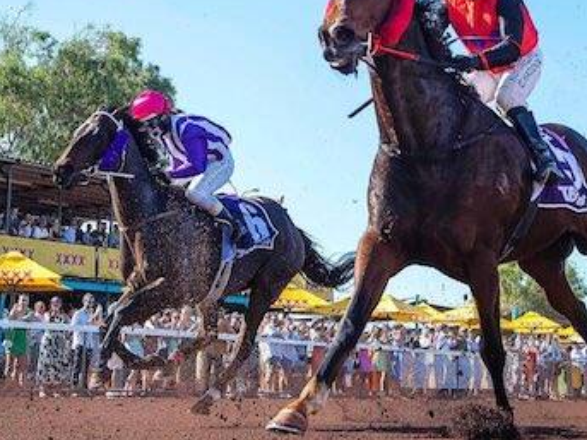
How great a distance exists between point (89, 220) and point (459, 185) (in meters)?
35.6

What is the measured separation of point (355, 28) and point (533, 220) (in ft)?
8.19

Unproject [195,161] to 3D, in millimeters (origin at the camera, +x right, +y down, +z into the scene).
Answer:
(-1082, -647, 12288)

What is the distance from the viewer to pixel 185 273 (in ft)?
38.3

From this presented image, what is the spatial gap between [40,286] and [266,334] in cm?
550

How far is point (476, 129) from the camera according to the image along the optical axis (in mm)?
7825

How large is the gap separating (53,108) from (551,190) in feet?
143

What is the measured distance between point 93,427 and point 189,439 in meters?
1.64

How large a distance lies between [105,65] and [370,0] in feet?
149

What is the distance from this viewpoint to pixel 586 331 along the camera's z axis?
32.4ft

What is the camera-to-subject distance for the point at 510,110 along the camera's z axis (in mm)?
8454

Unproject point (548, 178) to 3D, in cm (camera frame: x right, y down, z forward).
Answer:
(193, -31, 832)

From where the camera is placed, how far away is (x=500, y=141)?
7.94 metres

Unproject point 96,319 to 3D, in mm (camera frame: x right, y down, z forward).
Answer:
(-3477, 1751, 19705)

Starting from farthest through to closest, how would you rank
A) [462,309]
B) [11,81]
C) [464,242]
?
[11,81], [462,309], [464,242]

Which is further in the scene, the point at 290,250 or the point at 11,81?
the point at 11,81

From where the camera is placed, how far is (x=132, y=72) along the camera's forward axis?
52.4m

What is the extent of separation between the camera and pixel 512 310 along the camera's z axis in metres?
45.4

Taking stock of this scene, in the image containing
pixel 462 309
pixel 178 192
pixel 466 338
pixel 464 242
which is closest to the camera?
pixel 464 242

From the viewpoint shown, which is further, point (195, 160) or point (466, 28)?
point (195, 160)

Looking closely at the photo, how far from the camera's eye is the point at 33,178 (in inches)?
1341

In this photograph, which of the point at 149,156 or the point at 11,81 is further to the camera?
the point at 11,81

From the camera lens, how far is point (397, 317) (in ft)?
111
